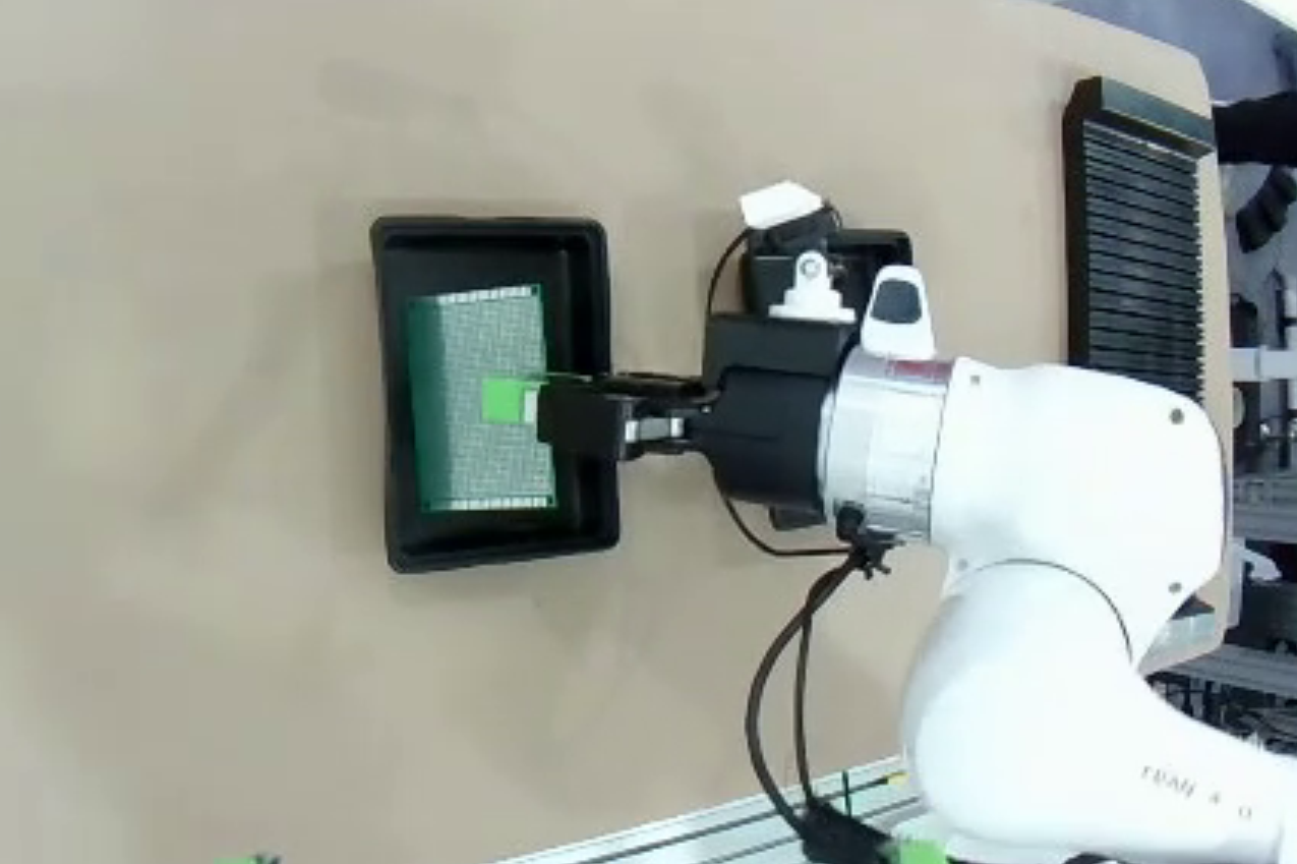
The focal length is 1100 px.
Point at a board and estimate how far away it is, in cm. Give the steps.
Position in the image: (480, 358)
Endpoints: (473, 293), (486, 509)
Size in pixels = √((486 - 473)² + (509 - 293)²) = 216 px
Physical size ≈ 12.4 cm
Distance = focal length × physical size / size in pixels = 1100 × 12.4 / 216 = 63.1 cm
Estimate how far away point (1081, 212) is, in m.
0.809
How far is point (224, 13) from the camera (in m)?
0.532
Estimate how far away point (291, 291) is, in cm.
56.9
